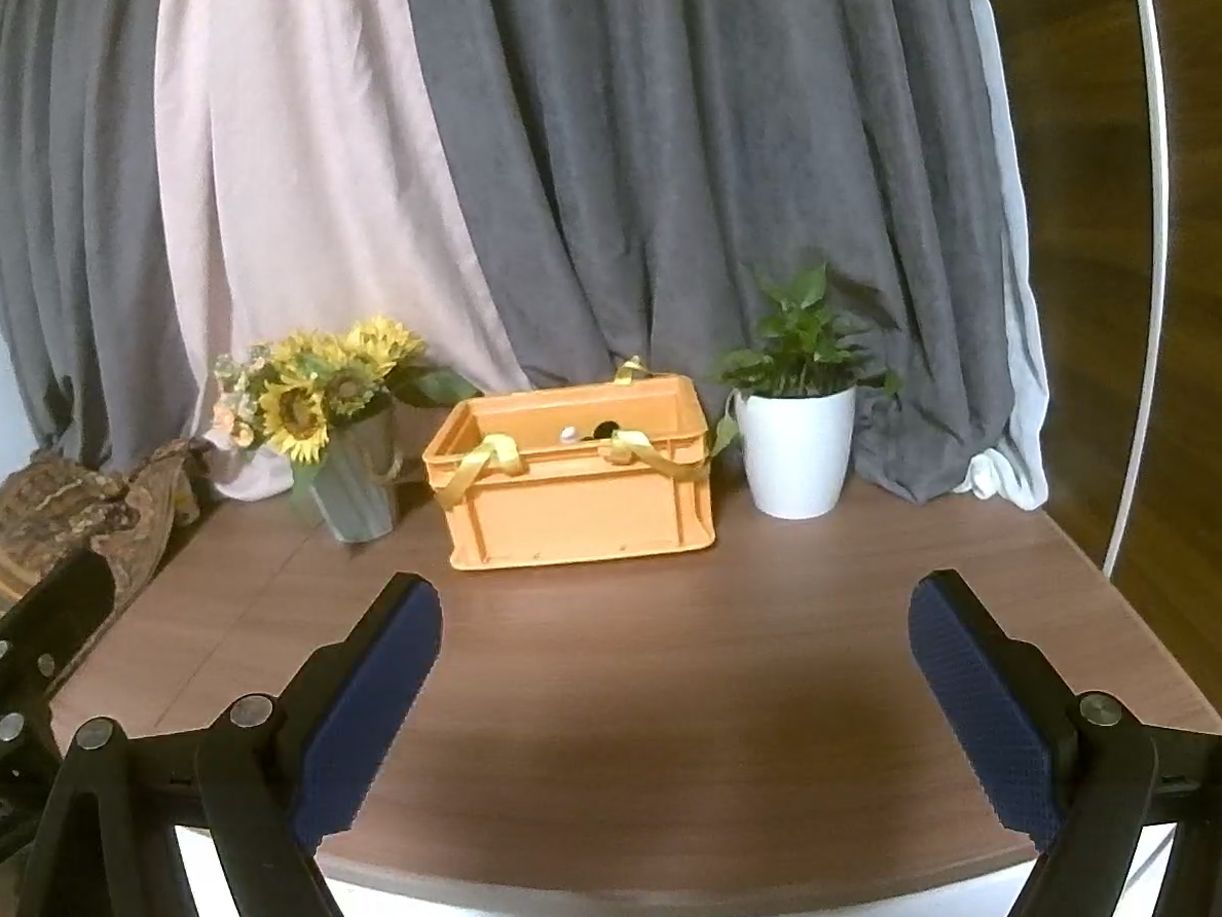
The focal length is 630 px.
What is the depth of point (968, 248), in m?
0.592
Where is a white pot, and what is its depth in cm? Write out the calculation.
Location: (798, 444)
Edges: (744, 457), (849, 452)
Size in pixels = √((849 - 744)² + (457 - 452)²) = 105 px
Physical size ≈ 11.5 cm
Distance = focal length · physical size / size in pixels = 630 · 11.5 / 105 = 69.0 cm
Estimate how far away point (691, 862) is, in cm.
30.5
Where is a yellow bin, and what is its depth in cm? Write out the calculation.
Location: (523, 496)
Edges: (432, 486), (707, 454)
Size in pixels = √((707 - 432)² + (486 - 454)²) = 277 px
Physical size ≈ 27.4 cm
Distance = focal length · physical size / size in pixels = 630 · 27.4 / 277 = 62.3 cm
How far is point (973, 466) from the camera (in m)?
0.670
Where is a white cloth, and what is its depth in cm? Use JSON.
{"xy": [306, 184], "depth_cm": 68.8}
